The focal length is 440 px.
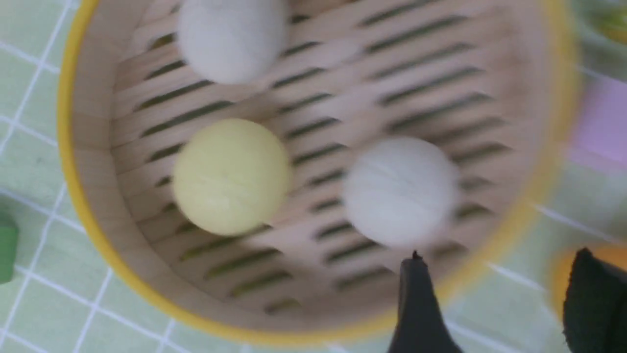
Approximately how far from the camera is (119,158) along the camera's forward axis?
0.747ft

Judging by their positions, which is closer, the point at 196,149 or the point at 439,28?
the point at 196,149

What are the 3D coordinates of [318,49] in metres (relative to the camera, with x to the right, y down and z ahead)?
(-0.002, -0.069, 0.228)

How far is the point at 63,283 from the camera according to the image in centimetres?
26.7

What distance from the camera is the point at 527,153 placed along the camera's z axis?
0.196 m

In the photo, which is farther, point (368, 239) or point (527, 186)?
point (368, 239)

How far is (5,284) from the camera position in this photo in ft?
0.896

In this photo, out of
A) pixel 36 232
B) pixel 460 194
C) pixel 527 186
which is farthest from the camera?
pixel 36 232

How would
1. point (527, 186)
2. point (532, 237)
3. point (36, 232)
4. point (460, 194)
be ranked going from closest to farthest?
point (527, 186) < point (460, 194) < point (532, 237) < point (36, 232)

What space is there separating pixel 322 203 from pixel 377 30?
9.1cm

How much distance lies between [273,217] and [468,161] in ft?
0.322

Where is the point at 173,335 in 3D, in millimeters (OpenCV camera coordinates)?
(-87, 88, 261)

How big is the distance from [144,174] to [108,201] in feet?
0.072

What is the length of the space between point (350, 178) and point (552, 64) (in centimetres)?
9.5

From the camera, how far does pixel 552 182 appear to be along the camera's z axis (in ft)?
0.790

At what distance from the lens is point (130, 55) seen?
227 millimetres

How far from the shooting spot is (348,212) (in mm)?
205

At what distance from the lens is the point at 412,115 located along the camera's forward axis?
0.217 m

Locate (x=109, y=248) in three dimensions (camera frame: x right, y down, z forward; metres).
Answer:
(-0.095, 0.028, 0.199)

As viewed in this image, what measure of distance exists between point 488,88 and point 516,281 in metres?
0.108

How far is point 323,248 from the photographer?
0.721 ft

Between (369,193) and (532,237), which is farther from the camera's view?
(532,237)

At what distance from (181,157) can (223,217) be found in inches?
1.33
